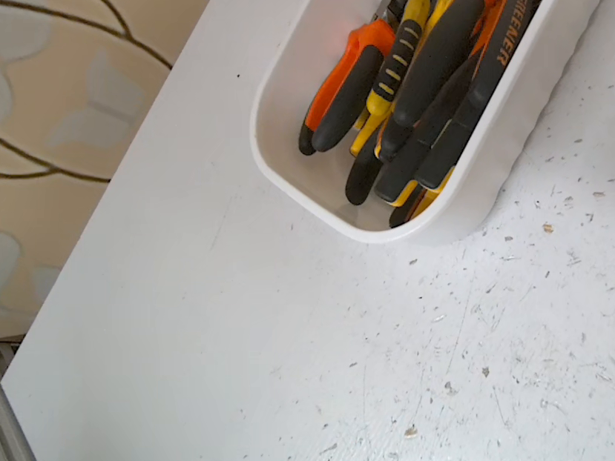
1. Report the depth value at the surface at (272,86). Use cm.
The depth is 33.3 cm.
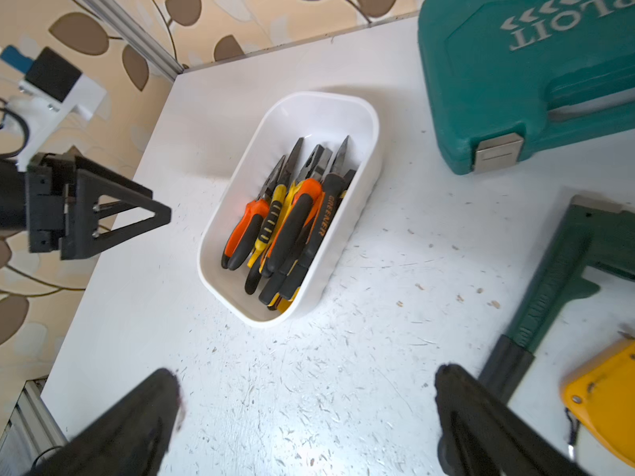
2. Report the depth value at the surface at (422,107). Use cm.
The depth is 31.2 cm.
